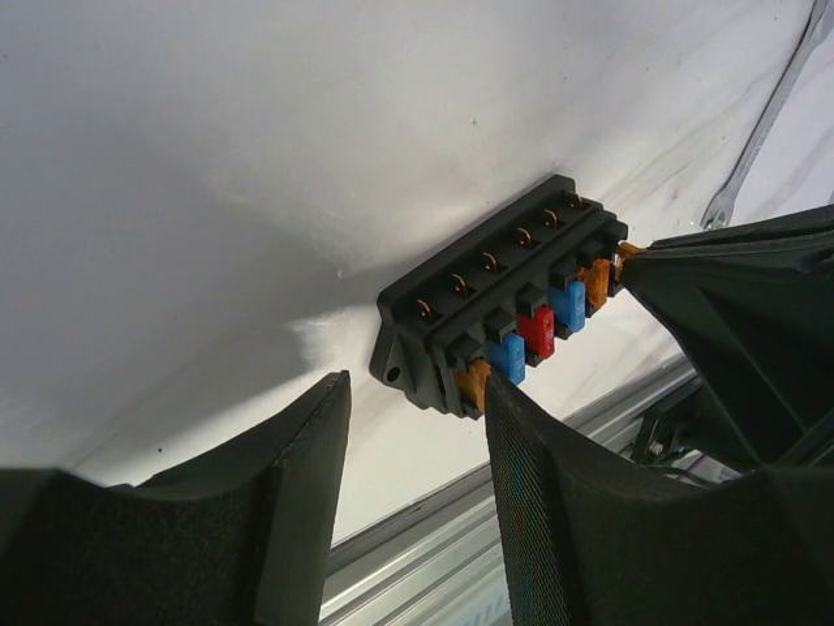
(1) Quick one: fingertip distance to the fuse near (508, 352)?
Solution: 37 mm
